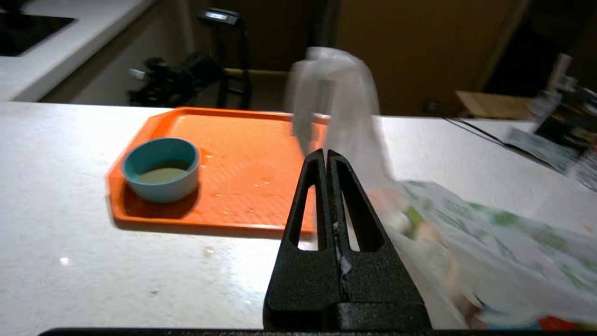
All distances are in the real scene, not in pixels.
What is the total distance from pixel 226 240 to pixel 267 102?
212.6cm

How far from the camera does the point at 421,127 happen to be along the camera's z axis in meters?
0.693

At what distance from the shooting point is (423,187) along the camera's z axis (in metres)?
0.518

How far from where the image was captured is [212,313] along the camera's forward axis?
0.351m

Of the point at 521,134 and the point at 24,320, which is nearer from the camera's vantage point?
the point at 24,320

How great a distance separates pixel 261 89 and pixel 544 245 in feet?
7.329

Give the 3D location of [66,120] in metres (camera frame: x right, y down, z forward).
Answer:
(-0.475, -0.104, 0.609)

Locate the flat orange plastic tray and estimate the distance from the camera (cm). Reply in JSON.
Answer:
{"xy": [233, 154], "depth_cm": 56.3}

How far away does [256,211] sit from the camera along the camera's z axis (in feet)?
1.536

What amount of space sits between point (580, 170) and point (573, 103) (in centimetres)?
15.4

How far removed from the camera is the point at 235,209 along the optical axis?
46.6cm

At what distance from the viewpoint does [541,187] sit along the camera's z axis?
564 millimetres

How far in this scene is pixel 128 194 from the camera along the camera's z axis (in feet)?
1.520

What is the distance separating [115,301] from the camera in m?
0.354

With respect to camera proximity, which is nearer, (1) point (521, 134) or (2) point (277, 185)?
(2) point (277, 185)

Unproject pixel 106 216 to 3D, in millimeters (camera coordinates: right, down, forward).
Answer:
(-284, 66, 442)

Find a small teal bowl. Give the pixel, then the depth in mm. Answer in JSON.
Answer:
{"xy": [161, 168], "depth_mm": 508}

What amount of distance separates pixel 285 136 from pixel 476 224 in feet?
1.214

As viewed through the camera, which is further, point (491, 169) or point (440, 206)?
point (491, 169)
